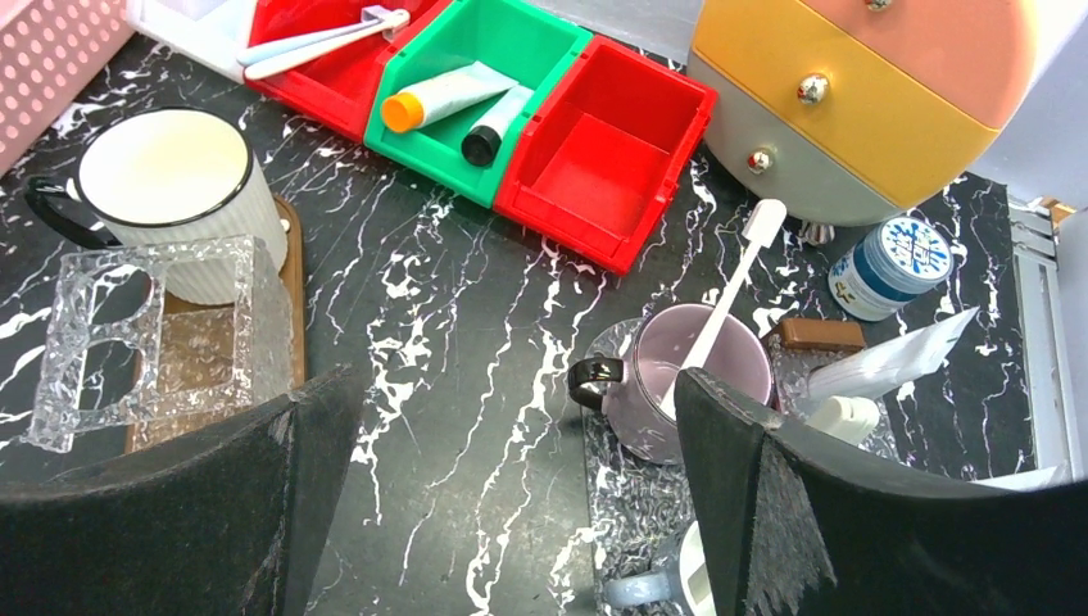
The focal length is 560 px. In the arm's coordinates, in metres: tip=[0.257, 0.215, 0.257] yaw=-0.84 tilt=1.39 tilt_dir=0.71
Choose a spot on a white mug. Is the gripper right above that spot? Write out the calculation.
White mug: pixel (168, 180)
Where the gripper would land: (485, 526)
Error right in the picture ≈ -0.185 m
Error up in the picture ≈ 0.158 m
Picture right, in the arm's axes = (cos(yaw), sin(yaw)) = (cos(-0.84), sin(-0.84)) = (0.667, -0.745)
Picture up, in the arm's axes = (-sin(yaw), cos(yaw)) = (0.745, 0.667)
Move = error right · picture right + error up · picture up = -0.185 · (0.667, -0.745) + 0.158 · (0.745, 0.667) = (-0.006, 0.243) m
Target = tip + move = (0.257, 0.215) + (-0.006, 0.243) = (0.251, 0.458) m
Distance to move = √((-0.006)² + 0.243²) = 0.243 m
Lined up (within 0.02 m)? 0.243 ≥ 0.02, so no
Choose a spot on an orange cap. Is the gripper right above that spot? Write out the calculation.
Orange cap: pixel (402, 108)
Where the gripper would land: (485, 526)
Error right in the picture ≈ -0.078 m
Error up in the picture ≈ 0.286 m
Picture right, in the arm's axes = (cos(yaw), sin(yaw)) = (cos(-0.84), sin(-0.84)) = (0.667, -0.745)
Picture up, in the arm's axes = (-sin(yaw), cos(yaw)) = (0.745, 0.667)
Move = error right · picture right + error up · picture up = -0.078 · (0.667, -0.745) + 0.286 · (0.745, 0.667) = (0.161, 0.249) m
Target = tip + move = (0.257, 0.215) + (0.161, 0.249) = (0.418, 0.464) m
Distance to move = √(0.161² + 0.249²) = 0.297 m
Lined up (within 0.02 m)? 0.297 ≥ 0.02, so no
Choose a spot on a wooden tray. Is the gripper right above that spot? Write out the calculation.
Wooden tray: pixel (194, 365)
Where the gripper would land: (485, 526)
Error right in the picture ≈ -0.189 m
Error up in the picture ≈ 0.089 m
Picture right, in the arm's axes = (cos(yaw), sin(yaw)) = (cos(-0.84), sin(-0.84)) = (0.667, -0.745)
Picture up, in the arm's axes = (-sin(yaw), cos(yaw)) = (0.745, 0.667)
Move = error right · picture right + error up · picture up = -0.189 · (0.667, -0.745) + 0.089 · (0.745, 0.667) = (-0.060, 0.200) m
Target = tip + move = (0.257, 0.215) + (-0.060, 0.200) = (0.197, 0.415) m
Distance to move = √((-0.060)² + 0.200²) = 0.209 m
Lined up (within 0.02 m)? 0.209 ≥ 0.02, so no
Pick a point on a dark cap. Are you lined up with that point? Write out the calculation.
Dark cap: pixel (481, 144)
Where the gripper would land: (485, 526)
Error right in the picture ≈ -0.016 m
Error up in the picture ≈ 0.263 m
Picture right, in the arm's axes = (cos(yaw), sin(yaw)) = (cos(-0.84), sin(-0.84)) = (0.667, -0.745)
Picture up, in the arm's axes = (-sin(yaw), cos(yaw)) = (0.745, 0.667)
Move = error right · picture right + error up · picture up = -0.016 · (0.667, -0.745) + 0.263 · (0.745, 0.667) = (0.185, 0.187) m
Target = tip + move = (0.257, 0.215) + (0.185, 0.187) = (0.442, 0.402) m
Distance to move = √(0.185² + 0.187²) = 0.263 m
Lined up (within 0.02 m)? 0.263 ≥ 0.02, so no
